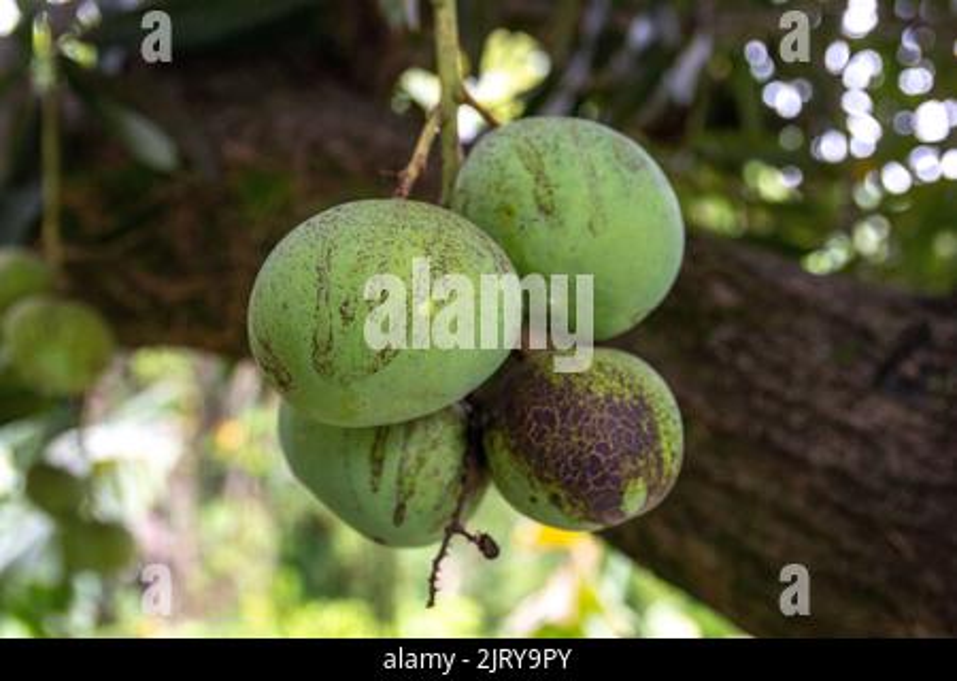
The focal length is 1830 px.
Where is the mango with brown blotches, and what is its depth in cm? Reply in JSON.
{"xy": [585, 441], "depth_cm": 67.3}
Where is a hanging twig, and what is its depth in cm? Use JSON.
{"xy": [49, 139], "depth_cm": 110.3}
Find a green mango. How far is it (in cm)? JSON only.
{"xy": [339, 313], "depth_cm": 61.3}
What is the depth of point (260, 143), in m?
1.224
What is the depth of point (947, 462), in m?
0.953
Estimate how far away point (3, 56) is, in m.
1.183
